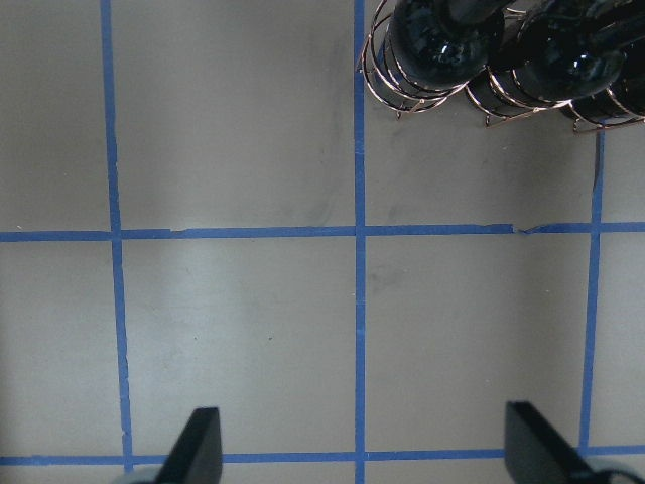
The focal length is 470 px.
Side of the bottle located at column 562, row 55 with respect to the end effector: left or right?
Right.
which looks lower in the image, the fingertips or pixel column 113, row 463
Pixel column 113, row 463.
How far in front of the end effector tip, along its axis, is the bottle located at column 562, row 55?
14.5 cm.
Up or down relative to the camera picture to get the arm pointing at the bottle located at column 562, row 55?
Up.
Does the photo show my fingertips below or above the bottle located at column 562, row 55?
Below.
